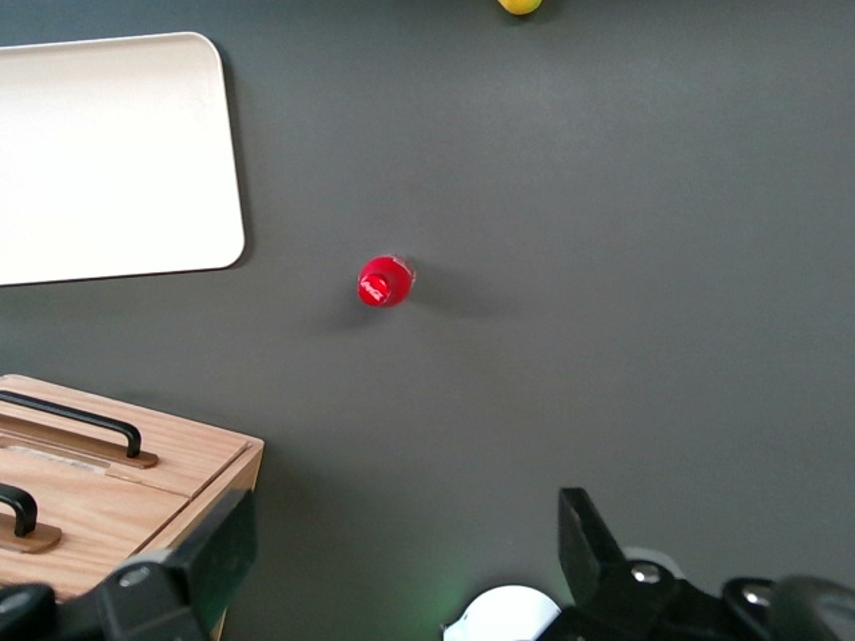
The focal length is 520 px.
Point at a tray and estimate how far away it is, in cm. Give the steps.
Location: (120, 180)
Endpoints: (105, 41), (123, 274)
Span in the image = sqrt((123 - 105)^2 + (274 - 41)^2) = 234 px
True span: about 26.4 cm
Distance from the camera = focal length * true span / span in the image = 520 * 26.4 / 234 = 58.7 cm
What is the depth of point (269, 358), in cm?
62.8
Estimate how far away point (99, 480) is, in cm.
44.8
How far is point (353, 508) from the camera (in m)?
0.65
